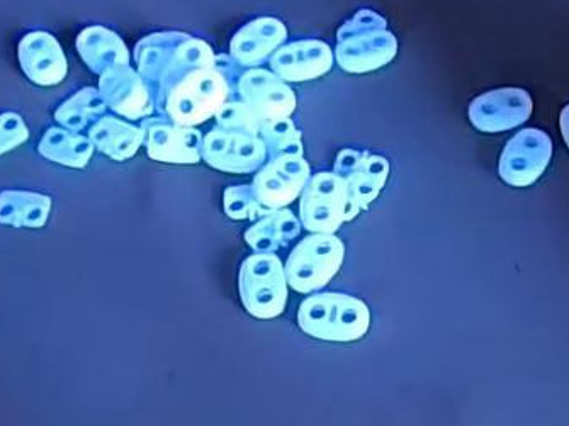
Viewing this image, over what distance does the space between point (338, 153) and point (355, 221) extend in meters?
0.03

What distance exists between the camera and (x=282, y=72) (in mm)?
368

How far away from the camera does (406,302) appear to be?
0.32 meters

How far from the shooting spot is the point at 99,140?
366 millimetres

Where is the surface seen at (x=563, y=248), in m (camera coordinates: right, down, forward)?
(0.092, 0.012, 0.328)

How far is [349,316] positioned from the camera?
320 mm

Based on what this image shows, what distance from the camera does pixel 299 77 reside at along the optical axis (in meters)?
0.37

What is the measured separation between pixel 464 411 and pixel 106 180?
0.484ft

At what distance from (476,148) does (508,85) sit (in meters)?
0.03

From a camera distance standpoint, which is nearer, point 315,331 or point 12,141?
point 315,331

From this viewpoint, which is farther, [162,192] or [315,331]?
[162,192]

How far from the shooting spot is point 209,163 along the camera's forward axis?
0.36 metres

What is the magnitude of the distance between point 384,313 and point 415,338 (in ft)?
0.04

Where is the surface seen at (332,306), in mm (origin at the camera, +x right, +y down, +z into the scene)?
(15, 30, 323)

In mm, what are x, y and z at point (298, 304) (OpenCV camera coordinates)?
(4, 30, 325)

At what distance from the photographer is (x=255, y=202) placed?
1.136 feet

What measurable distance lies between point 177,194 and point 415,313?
93mm

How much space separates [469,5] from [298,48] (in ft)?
0.21

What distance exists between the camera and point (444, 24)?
14.63 inches

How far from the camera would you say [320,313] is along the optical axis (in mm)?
322

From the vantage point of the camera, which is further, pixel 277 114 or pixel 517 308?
pixel 277 114
